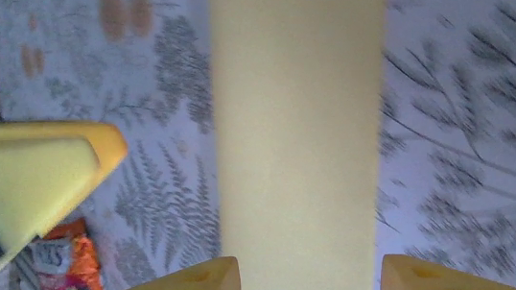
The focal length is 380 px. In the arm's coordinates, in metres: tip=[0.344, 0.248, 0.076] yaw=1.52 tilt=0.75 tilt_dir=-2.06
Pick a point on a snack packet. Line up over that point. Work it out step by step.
Snack packet: pixel (59, 271)
Spot straight below the gripper: (416, 205)
Gap right in the picture: about -0.343 m
Gap up in the picture: about -0.131 m
Picture right, in the arm's axes = (cos(yaw), sin(yaw)) = (cos(1.52), sin(1.52)) = (0.051, 0.999)
Picture up, in the arm's axes = (-sin(yaw), cos(yaw)) = (-0.999, 0.051)
Move = gap right * picture right + gap up * picture up = -0.343 * (0.051, 0.999) + (-0.131) * (-0.999, 0.051) = (0.113, -0.349) m
New position = tip + move = (0.344, 0.248) + (0.113, -0.349) = (0.457, -0.101) m
Length of the move = sqrt(0.113^2 + (-0.349)^2) = 0.367 m
Lined up before the move (within 0.02 m)? 0.367 >= 0.02, so no
